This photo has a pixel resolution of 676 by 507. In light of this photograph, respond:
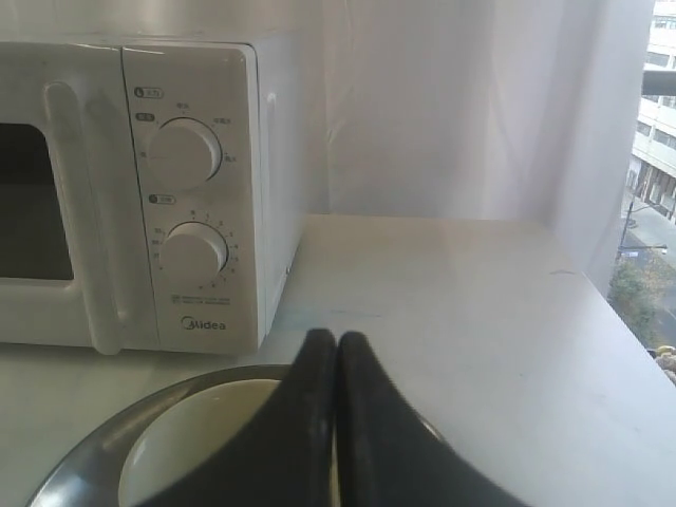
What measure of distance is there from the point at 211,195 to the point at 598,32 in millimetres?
664

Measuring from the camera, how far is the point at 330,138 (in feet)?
2.867

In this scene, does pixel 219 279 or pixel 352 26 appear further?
pixel 352 26

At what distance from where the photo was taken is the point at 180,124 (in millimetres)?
352

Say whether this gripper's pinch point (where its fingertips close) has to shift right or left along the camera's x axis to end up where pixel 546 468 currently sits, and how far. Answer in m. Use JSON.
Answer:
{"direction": "right", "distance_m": 0.144}

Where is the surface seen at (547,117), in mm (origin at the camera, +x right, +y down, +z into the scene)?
(337, -183, 838)

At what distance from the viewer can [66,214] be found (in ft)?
1.282

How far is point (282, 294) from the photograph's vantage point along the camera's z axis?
57.8 centimetres

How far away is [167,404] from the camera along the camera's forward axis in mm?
386

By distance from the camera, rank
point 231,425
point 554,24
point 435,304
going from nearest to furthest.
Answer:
point 231,425 < point 435,304 < point 554,24

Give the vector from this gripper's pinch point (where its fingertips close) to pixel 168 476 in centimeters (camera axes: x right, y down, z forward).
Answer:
(-9.9, 11.3, 19.2)

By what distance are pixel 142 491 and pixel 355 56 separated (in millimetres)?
687

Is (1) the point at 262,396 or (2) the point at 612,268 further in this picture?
(2) the point at 612,268

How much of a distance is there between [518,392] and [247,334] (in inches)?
9.05

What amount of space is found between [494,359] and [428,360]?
0.062 m

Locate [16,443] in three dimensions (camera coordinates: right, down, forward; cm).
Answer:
(-22.4, 14.8, 36.7)

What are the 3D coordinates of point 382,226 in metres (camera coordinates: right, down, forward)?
(0.069, -0.008, 0.782)

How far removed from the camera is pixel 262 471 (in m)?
0.065

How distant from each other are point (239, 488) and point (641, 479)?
0.388 meters

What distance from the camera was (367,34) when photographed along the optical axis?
31.64 inches

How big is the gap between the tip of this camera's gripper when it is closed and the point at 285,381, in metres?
0.031

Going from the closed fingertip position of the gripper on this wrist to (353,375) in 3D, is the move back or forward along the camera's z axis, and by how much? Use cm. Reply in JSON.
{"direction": "back", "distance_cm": 2.6}

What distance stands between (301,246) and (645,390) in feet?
1.372

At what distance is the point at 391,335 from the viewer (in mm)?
505

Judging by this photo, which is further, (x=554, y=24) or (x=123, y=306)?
(x=554, y=24)

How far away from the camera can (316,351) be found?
10.3 cm

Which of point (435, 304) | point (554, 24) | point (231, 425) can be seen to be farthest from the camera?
point (554, 24)
